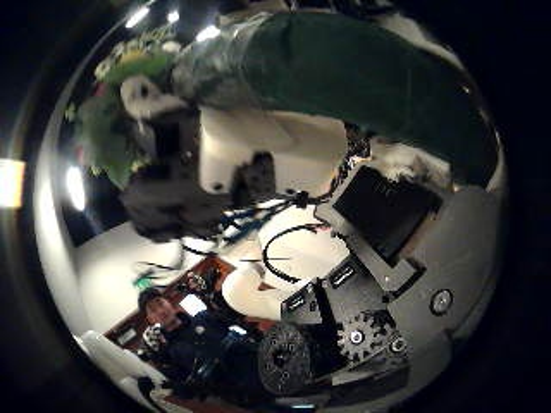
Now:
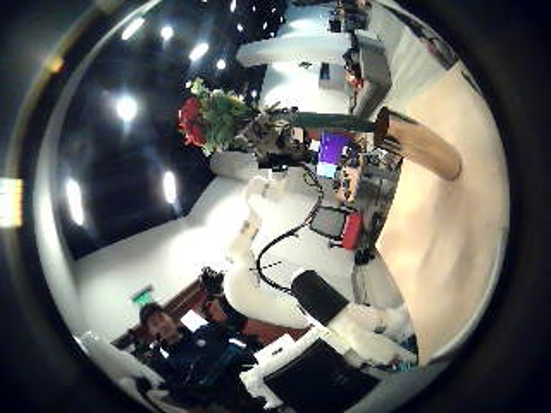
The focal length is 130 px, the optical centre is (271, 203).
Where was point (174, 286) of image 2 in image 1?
[174, 270]
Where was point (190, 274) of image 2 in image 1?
[190, 258]
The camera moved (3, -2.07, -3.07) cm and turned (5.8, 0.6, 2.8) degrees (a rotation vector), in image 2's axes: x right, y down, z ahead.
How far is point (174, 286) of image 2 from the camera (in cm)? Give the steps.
Same point in image 1: (174, 270)
Lens distortion: too large to triangulate
Depth by eye ≈ 116.8 cm
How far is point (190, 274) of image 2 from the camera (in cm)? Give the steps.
Same point in image 1: (190, 258)
Lens distortion: too large to triangulate
Depth by eye ≈ 141.0 cm
